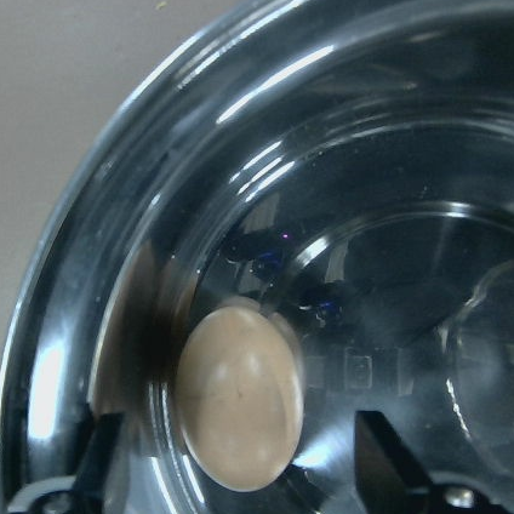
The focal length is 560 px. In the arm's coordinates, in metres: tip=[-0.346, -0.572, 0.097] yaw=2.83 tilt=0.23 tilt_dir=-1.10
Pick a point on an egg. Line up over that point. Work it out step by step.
Egg: at (236, 384)
Spot straight below the gripper: (243, 421)
Error right in the image ≈ -0.002 m
Error up in the image ≈ 0.012 m
Image right, in the arm's axes = (cos(yaw), sin(yaw)) = (cos(2.83), sin(2.83)) = (-0.952, 0.307)
Image up, in the arm's axes = (-sin(yaw), cos(yaw)) = (-0.307, -0.952)
Move = error right × image right + error up × image up = -0.002 × (-0.952, 0.307) + 0.012 × (-0.307, -0.952) = (-0.002, -0.012) m
Target = tip + move = (-0.346, -0.572) + (-0.002, -0.012) = (-0.348, -0.584) m
Length of the move = √((-0.002)² + (-0.012)²) = 0.012 m
Lined up already (within 0.02 m)? 0.012 < 0.02, so yes
